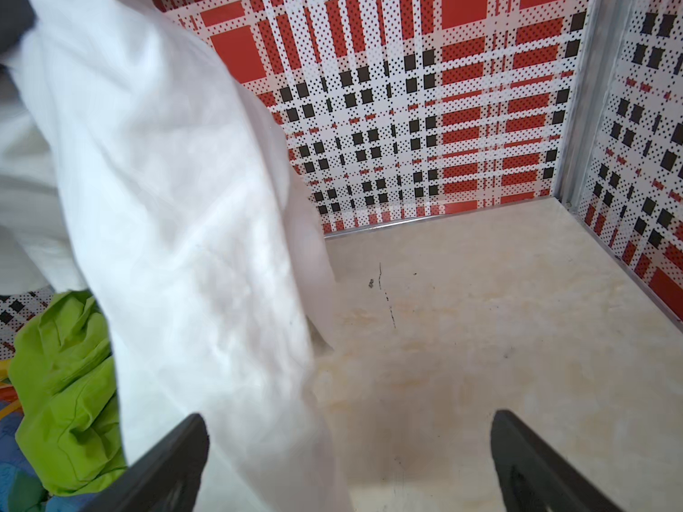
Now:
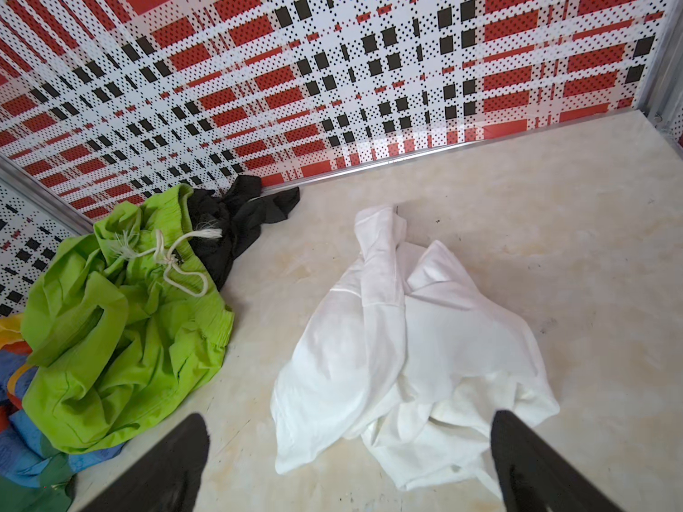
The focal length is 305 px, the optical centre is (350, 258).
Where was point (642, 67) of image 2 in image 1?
[553, 169]
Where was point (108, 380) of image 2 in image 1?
[106, 416]
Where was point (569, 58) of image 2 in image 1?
[503, 159]
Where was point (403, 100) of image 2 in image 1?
[382, 181]
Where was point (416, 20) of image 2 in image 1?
[393, 125]
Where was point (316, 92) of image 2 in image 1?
[312, 170]
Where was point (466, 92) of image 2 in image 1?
[430, 178]
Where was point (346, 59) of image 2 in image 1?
[339, 148]
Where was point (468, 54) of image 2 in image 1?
[431, 151]
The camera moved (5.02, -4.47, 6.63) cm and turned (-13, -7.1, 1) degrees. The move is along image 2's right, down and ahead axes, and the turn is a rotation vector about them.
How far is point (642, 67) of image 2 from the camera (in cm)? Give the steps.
In image 1: (553, 169)
Lens distortion: small, but non-square pixels can throw off triangulation
Depth ≈ 43.3 cm
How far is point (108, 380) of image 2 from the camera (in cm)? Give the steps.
In image 1: (106, 416)
Lens distortion: small, but non-square pixels can throw off triangulation
Depth ≈ 37.2 cm
